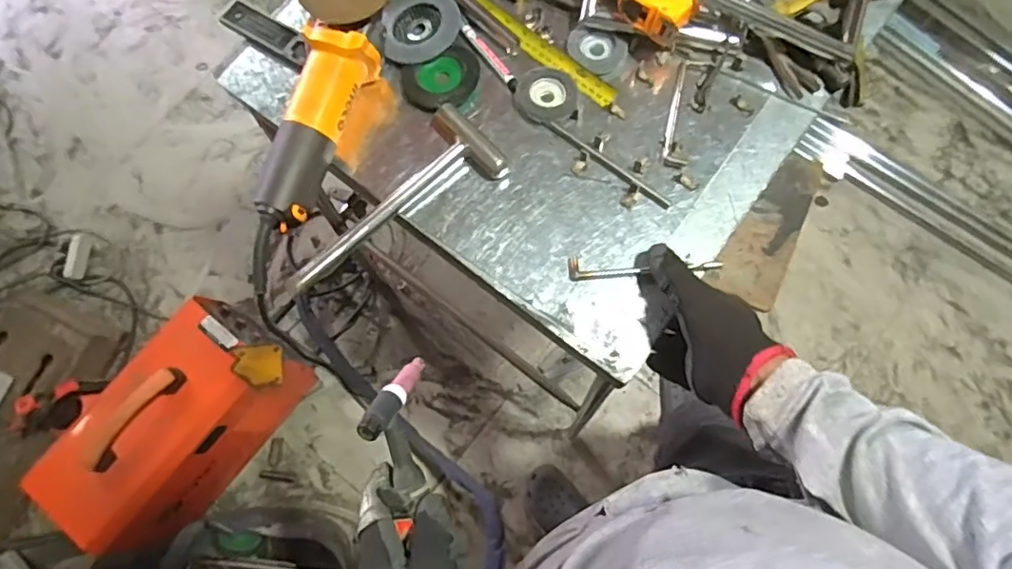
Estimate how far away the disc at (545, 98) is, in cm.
62.1
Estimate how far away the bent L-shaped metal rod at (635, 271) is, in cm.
57.7
